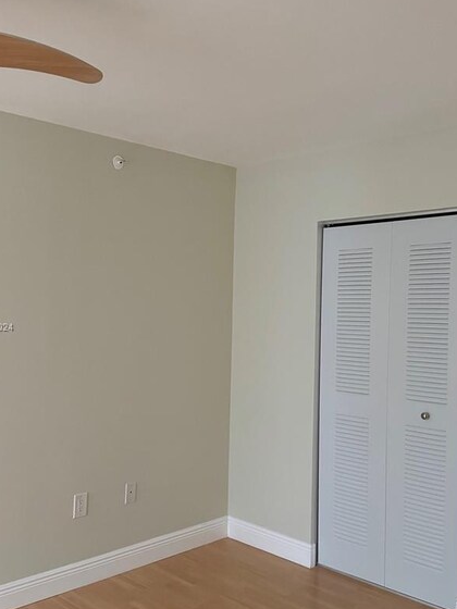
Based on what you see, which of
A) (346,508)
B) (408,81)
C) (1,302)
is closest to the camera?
(408,81)

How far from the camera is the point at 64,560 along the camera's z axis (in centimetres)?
331

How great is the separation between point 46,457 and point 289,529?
1493 mm

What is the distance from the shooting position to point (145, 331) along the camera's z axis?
3.67m

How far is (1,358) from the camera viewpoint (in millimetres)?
3061

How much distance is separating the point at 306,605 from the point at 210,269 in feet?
6.37

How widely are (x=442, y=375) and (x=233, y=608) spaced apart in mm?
1523

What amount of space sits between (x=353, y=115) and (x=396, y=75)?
53 centimetres

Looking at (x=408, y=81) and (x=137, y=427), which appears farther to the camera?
(x=137, y=427)

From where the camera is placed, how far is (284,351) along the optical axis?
12.8 feet

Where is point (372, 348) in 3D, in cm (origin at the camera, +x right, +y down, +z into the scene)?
(76, 23, 351)

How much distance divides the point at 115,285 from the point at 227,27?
5.62 ft

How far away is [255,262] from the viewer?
4.07 metres

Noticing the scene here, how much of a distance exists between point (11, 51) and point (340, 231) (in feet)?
7.68

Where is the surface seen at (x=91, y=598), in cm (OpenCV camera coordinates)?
(-68, 147, 325)

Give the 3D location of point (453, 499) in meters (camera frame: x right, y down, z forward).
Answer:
(1.08, 0.94, 3.16)

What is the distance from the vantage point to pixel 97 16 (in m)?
2.06

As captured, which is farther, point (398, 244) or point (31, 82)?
point (398, 244)

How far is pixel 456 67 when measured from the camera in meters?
2.41

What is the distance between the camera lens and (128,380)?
359cm

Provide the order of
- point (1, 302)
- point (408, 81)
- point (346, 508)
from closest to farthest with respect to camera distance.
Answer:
point (408, 81) < point (1, 302) < point (346, 508)

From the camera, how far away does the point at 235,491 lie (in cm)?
414
